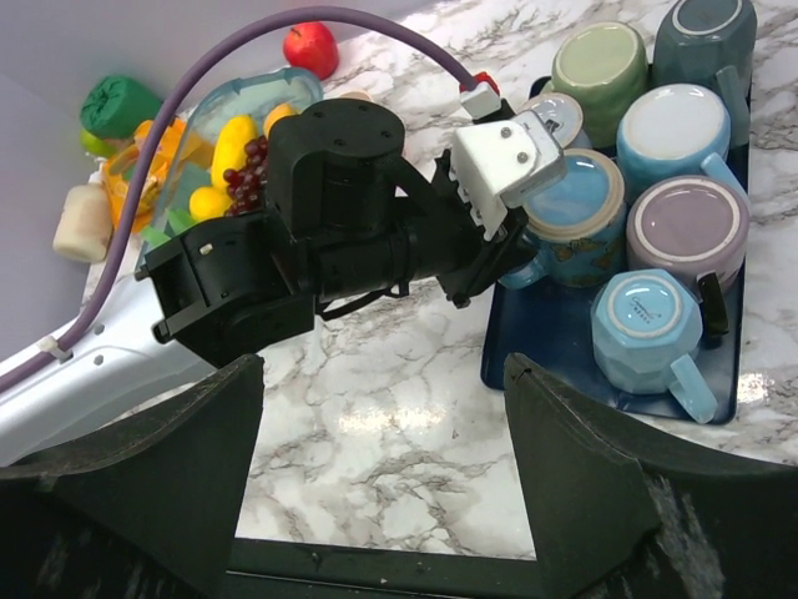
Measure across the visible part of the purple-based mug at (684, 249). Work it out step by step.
Actual span ~ 8.7 cm
Edge pixels: (627, 236), (743, 263)
Span in the image = sqrt((743 - 627)**2 + (263 - 236)**2) = 119 px
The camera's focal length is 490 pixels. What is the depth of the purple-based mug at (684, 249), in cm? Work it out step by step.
Depth = focal length * actual span / span in the image = 490 * 8.7 / 119 = 35.8 cm
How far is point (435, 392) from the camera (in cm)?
51.1
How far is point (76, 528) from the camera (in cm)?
6.4
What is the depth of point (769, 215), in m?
0.423
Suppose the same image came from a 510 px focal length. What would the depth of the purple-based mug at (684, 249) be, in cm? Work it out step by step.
Depth = focal length * actual span / span in the image = 510 * 8.7 / 119 = 37.3 cm
